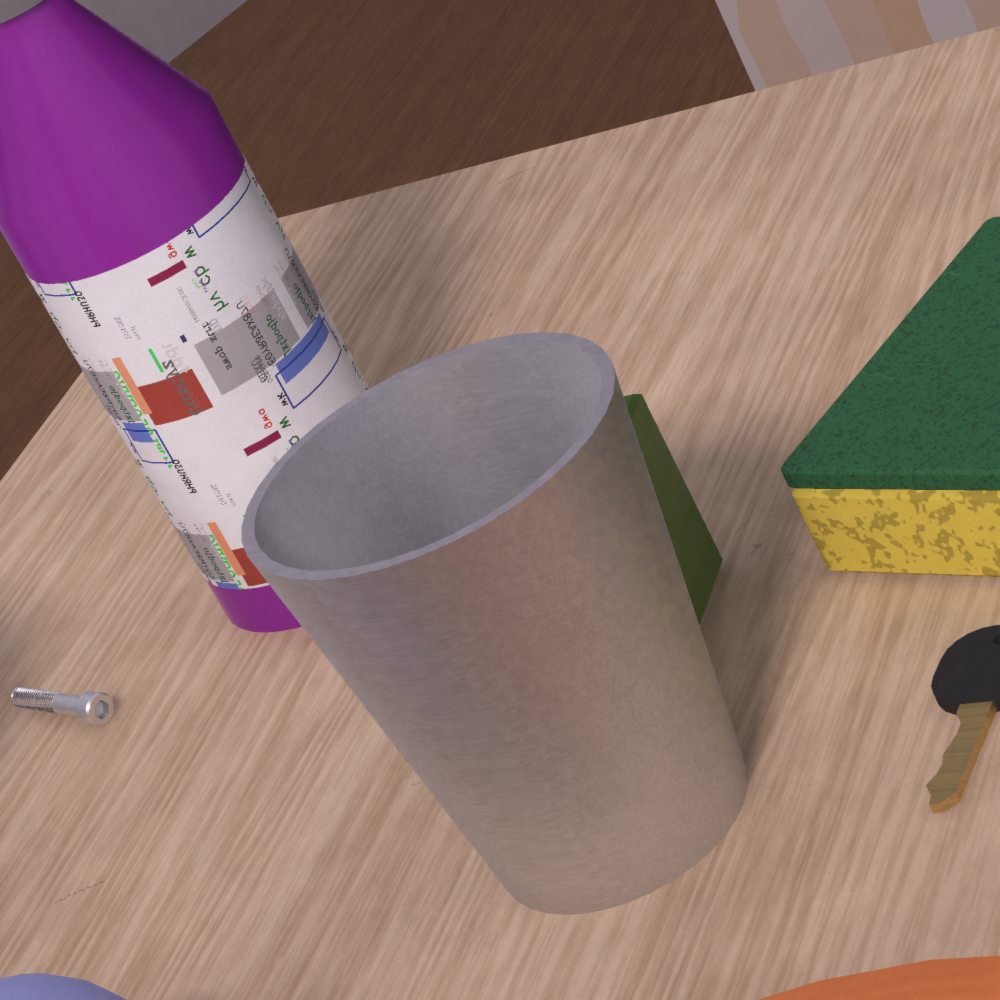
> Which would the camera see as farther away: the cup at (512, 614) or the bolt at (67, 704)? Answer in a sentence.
I think the bolt.
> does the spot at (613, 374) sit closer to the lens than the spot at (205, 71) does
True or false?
True
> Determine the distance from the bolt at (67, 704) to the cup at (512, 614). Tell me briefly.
Close to 252 millimeters.
